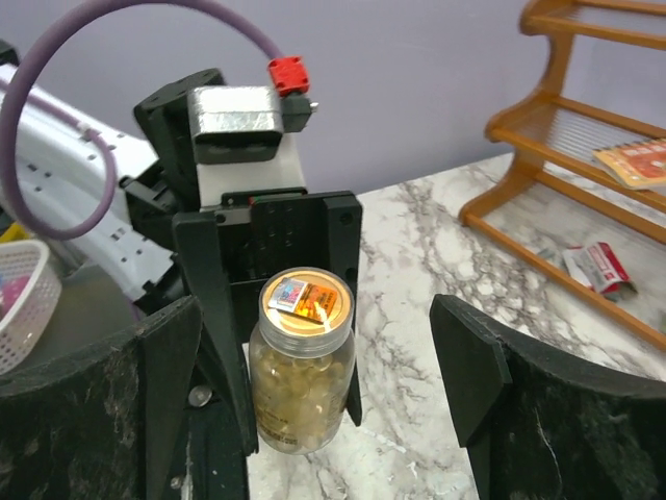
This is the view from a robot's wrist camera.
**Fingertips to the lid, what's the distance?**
roughly 0.020 m

